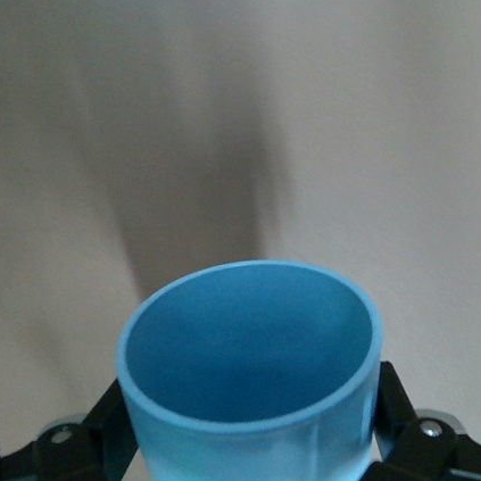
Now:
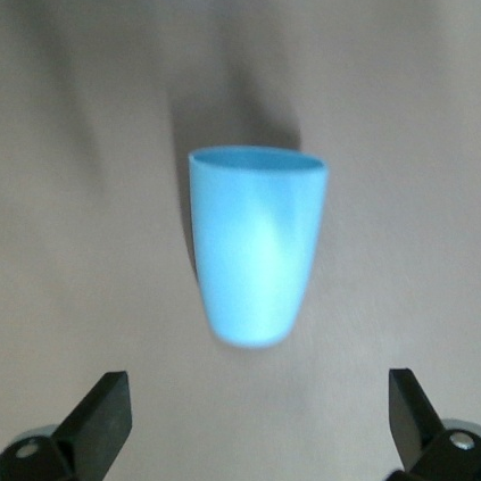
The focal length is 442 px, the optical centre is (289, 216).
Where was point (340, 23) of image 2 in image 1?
[394, 72]
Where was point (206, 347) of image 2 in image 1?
hidden
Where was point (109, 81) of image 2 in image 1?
[129, 138]
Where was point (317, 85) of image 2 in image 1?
[368, 142]
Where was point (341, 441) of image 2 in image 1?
out of view
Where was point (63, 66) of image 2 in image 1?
[76, 121]
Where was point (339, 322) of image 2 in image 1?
hidden
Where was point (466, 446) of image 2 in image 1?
on the gripper
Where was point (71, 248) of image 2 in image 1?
[78, 329]
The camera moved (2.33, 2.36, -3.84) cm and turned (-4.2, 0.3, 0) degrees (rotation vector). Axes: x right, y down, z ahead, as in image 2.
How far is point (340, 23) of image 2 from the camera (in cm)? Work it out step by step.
In image 1: (394, 72)
Lens distortion: small
With the camera's turn undone = (394, 72) rotated by (4.2, -0.3, 0) degrees = (394, 35)
Parallax in x = 394 - 340 = 54 px
Pixels from centre = 394 - 289 = 105 px
Depth = (focal length * move right - pixels from centre * move ahead) / parallax = (442 * 2.33 - 105 * (-3.84)) / 54 = (1029.86 - (-403.2)) / 54 = 1433.06 / 54 = 26.5 cm
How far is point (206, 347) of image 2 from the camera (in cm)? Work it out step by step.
In image 1: hidden, so can't triangulate
Depth ~ 31.0 cm
